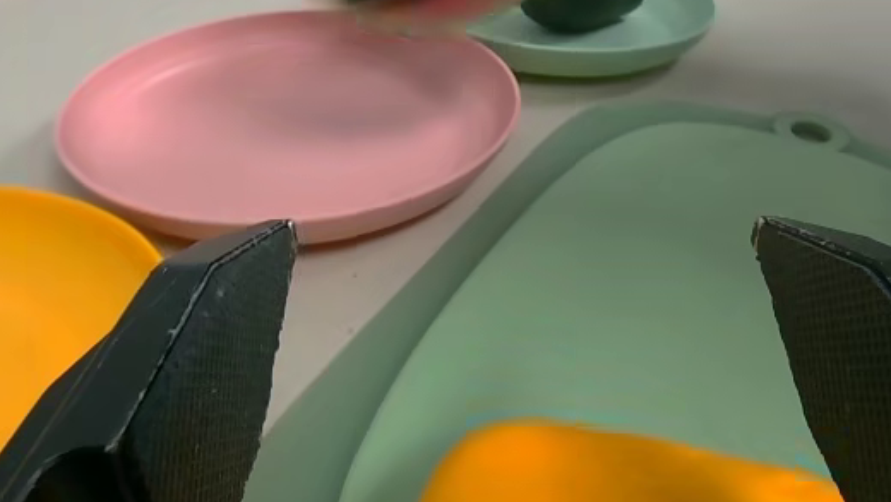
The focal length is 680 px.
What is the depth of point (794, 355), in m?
0.092
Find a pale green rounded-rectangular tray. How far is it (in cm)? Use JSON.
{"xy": [600, 298], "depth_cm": 21.8}
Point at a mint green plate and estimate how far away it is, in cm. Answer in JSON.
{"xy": [674, 17], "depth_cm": 43.4}
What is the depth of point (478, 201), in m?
0.274
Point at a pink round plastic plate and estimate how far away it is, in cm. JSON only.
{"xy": [326, 124], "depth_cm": 31.7}
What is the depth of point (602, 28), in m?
0.422
